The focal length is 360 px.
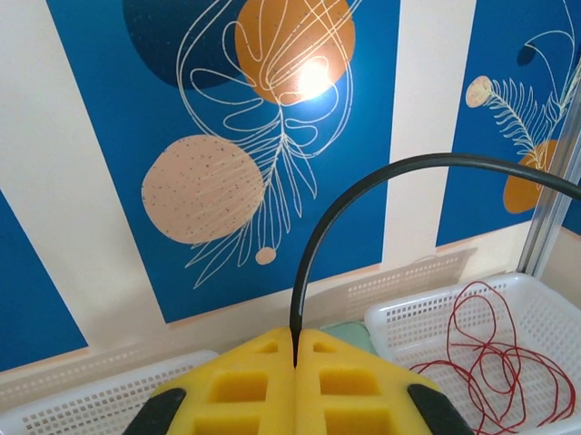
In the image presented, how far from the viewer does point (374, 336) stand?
0.585 m

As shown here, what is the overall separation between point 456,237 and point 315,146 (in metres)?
0.397

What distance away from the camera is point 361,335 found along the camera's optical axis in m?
0.597

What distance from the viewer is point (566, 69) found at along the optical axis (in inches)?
24.13

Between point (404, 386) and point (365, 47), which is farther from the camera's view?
point (365, 47)

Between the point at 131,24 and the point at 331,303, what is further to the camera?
the point at 331,303

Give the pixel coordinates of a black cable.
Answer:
(454,160)

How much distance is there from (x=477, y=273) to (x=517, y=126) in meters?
0.347

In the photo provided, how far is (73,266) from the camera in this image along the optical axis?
19.93 inches

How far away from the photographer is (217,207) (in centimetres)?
53.3

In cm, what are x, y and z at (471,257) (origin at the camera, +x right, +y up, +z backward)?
(40.1, -9.1, -78.9)

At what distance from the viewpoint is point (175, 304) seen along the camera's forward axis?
595mm

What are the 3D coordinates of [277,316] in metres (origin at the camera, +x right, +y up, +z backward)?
(-0.026, -0.191, -0.684)

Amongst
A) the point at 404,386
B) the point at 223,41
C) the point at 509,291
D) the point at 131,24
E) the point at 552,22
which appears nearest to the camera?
the point at 404,386

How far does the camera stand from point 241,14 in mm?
422

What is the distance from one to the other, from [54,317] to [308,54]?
533mm

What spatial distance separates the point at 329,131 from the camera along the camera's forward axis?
0.532 metres

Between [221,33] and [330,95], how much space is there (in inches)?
6.58
